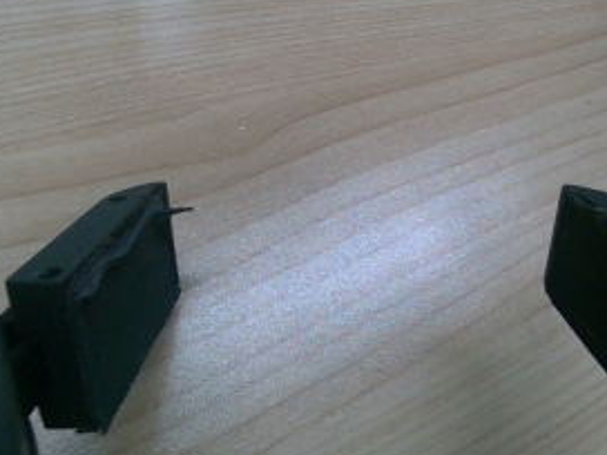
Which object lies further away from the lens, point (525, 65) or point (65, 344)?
point (525, 65)
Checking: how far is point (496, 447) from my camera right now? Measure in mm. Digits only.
102
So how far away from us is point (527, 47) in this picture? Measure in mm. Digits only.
171
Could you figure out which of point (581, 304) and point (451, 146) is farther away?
point (451, 146)
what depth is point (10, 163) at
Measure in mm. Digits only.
117
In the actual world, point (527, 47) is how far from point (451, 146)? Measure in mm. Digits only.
63
